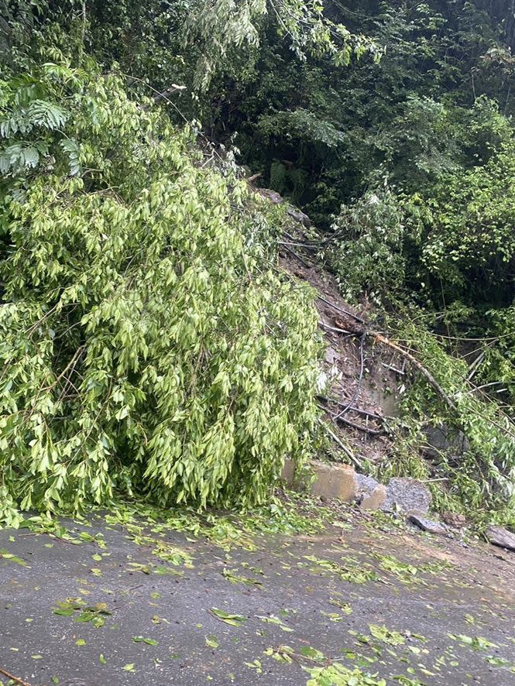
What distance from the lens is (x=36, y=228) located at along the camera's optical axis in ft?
13.9

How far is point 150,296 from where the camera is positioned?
4.21 m

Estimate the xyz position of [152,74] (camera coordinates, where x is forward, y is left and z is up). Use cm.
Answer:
(788, 140, 360)

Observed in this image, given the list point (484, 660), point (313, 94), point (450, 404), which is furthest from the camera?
point (313, 94)

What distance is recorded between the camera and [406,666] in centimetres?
304

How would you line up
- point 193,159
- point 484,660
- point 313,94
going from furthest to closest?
point 313,94
point 193,159
point 484,660

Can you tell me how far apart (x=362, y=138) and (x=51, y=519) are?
8370mm

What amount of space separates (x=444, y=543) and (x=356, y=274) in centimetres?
411

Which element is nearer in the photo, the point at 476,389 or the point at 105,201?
the point at 105,201

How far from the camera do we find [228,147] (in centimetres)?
1044

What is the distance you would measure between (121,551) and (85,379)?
1.17m

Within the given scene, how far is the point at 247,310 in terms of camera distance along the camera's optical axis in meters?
4.51

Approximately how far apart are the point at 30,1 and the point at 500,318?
7.57 m

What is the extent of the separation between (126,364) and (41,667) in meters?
2.07

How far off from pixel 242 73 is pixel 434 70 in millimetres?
3633

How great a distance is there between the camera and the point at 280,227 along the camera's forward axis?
8.63 m

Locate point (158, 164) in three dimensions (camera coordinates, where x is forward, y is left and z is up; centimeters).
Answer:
(505, 85, 153)

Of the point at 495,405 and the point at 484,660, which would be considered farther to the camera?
the point at 495,405

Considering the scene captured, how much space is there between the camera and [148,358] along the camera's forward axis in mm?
4282

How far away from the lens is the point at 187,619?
3000 millimetres

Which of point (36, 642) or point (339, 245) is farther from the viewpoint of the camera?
point (339, 245)

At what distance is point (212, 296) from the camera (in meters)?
4.40

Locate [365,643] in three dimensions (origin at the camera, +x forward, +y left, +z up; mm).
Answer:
(3213, -583, -1610)
